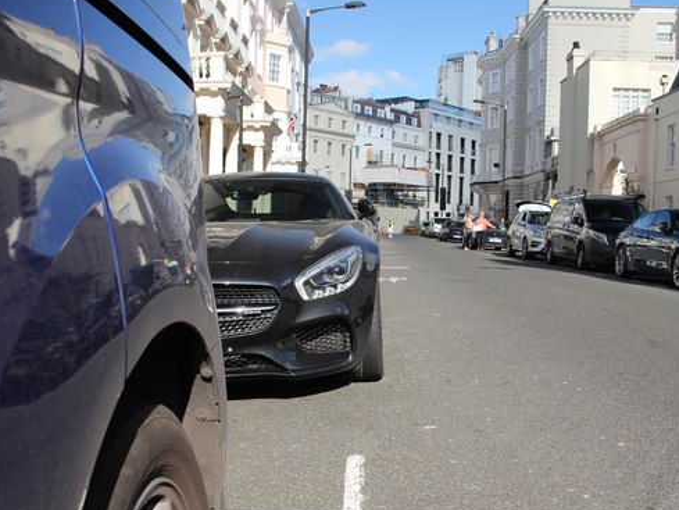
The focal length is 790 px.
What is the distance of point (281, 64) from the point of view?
4419 cm

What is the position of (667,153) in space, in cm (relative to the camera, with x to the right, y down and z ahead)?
(1416, -438, 3422)

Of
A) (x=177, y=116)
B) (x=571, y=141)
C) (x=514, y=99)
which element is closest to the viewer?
(x=177, y=116)

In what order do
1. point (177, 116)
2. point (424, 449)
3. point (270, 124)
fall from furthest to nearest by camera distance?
1. point (270, 124)
2. point (424, 449)
3. point (177, 116)

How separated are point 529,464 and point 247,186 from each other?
3.83 m

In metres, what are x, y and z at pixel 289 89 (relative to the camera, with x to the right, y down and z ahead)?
(-2.98, -9.83, 46.76)

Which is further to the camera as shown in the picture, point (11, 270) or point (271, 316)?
point (271, 316)

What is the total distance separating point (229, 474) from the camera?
389cm

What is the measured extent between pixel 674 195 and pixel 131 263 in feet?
115

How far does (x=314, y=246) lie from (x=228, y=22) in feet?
93.2

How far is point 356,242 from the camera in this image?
5433mm

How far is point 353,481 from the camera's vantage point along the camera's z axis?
12.4 feet

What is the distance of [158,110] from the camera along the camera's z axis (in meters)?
2.03

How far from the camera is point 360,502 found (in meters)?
3.51

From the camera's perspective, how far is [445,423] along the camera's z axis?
4.78 metres

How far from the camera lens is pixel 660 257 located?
49.8 feet

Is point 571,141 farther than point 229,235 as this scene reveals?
Yes

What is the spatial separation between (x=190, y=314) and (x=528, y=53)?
63.7m

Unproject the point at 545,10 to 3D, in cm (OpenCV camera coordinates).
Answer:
(1424, -1694, 5482)

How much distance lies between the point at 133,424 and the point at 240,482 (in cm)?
226

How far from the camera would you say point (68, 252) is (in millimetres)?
1311

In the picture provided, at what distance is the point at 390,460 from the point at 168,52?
2.60 meters
